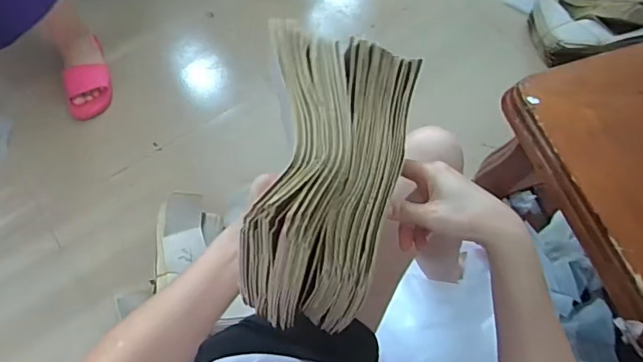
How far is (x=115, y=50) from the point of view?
126.0cm

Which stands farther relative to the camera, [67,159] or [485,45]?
[485,45]

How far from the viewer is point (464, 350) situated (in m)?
0.77

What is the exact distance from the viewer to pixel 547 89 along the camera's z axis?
65.1 centimetres

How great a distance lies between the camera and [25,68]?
1.16m

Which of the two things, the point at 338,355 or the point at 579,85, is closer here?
the point at 338,355

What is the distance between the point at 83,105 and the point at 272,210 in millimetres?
974

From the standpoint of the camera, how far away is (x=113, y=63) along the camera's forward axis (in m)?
1.24

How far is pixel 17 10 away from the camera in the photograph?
2.892ft

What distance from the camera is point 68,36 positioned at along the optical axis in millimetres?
1152

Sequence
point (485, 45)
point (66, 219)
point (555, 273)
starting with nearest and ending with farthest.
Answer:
point (555, 273)
point (66, 219)
point (485, 45)

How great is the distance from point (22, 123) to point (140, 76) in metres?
0.29

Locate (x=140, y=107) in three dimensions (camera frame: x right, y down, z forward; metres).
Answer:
(-0.442, -0.180, 1.175)

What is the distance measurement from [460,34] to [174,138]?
88.3 centimetres

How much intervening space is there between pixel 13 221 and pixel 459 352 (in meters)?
0.95

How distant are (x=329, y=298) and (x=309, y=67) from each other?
0.21 m

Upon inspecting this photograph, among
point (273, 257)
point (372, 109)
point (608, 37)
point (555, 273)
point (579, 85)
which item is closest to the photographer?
point (273, 257)

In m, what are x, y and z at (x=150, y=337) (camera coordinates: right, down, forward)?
(-0.153, 0.139, 0.433)

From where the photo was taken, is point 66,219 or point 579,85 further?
point 66,219

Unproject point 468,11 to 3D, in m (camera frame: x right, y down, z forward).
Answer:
(0.434, -0.499, 1.405)

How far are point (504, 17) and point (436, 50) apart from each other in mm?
224

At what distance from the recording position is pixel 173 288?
450 millimetres

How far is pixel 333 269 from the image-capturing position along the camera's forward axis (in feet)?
1.23
